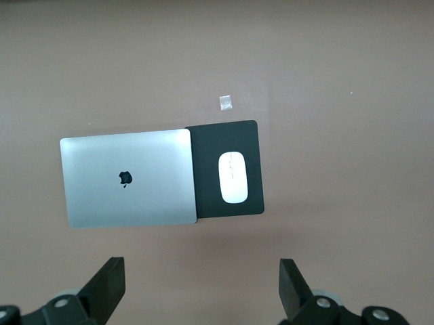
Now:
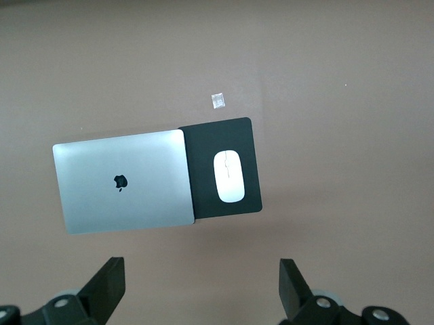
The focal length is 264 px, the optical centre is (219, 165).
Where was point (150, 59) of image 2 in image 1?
[161, 59]
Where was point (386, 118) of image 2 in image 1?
[390, 126]
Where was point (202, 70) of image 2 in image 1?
[211, 72]
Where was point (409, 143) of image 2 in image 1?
[412, 153]
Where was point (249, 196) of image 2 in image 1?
[252, 197]
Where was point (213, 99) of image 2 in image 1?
[220, 100]
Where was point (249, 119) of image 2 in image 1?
[255, 122]
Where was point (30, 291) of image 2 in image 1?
[29, 283]
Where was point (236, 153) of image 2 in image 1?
[241, 155]
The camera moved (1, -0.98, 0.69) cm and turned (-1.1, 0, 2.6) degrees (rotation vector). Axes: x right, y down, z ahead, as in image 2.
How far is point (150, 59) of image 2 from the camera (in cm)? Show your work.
Match in image 1: (161, 59)
Lens distortion: small
Without the rotation = (161, 59) rotated by (1.1, 0, -2.6) degrees = (156, 56)
Parallax in x = 156 − 150 = 6 px, too small to triangulate
Depth ≈ 56.0 cm
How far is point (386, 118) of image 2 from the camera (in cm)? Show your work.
Match in image 1: (390, 126)
Lens distortion: small
Without the rotation = (390, 126) rotated by (1.1, 0, -2.6) degrees = (388, 113)
Parallax in y = 113 − 118 = -5 px, too small to triangulate
Depth ≈ 53.6 cm
